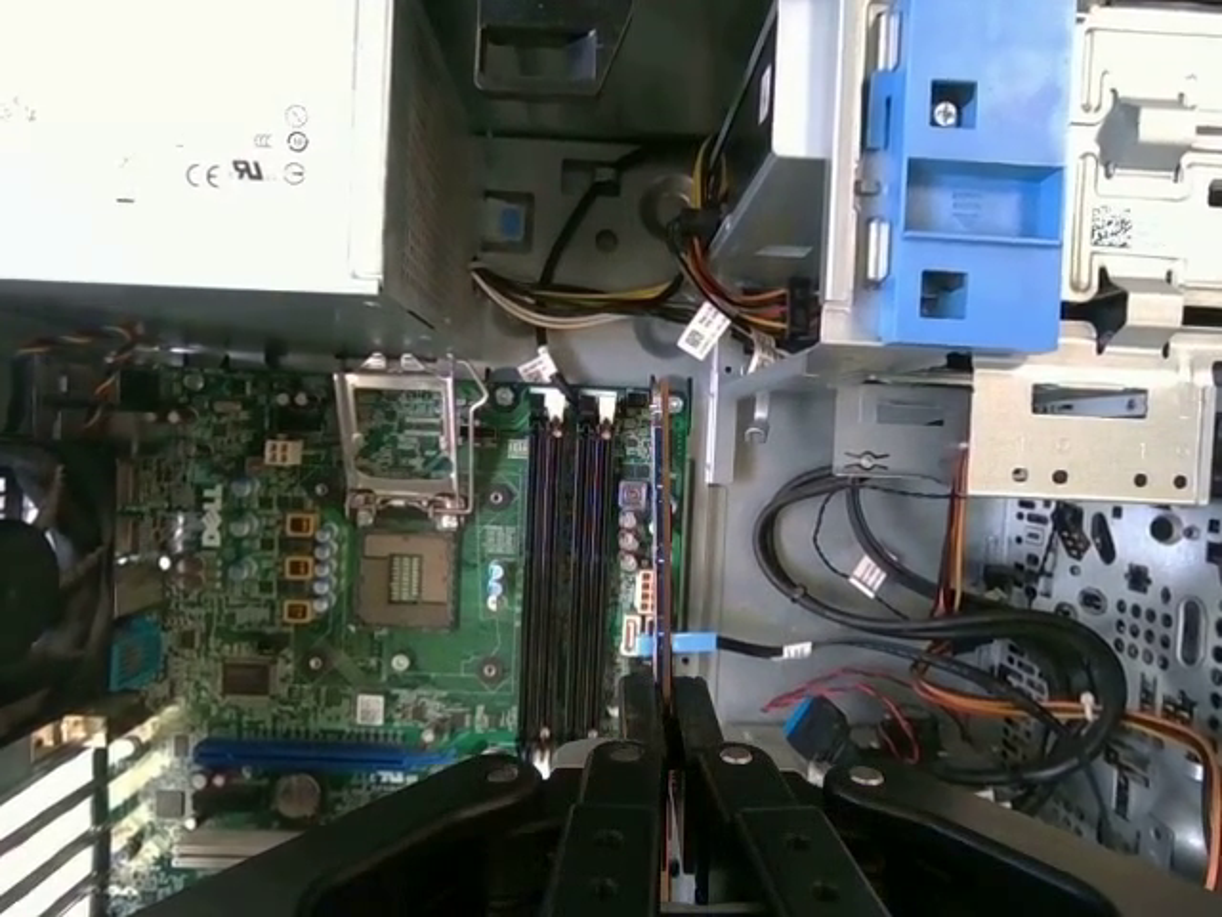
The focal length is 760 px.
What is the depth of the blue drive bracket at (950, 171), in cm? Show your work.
Real span ≈ 4.5 cm
Edges: (863, 167), (1063, 177)
Span in pixels = √((1063 − 863)² + (177 − 167)²) = 200 px
Distance from the camera = focal length × real span / span in pixels = 760 × 4.5 / 200 = 17.1 cm
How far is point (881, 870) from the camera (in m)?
0.097
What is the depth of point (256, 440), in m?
0.319
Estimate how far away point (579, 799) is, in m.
0.098
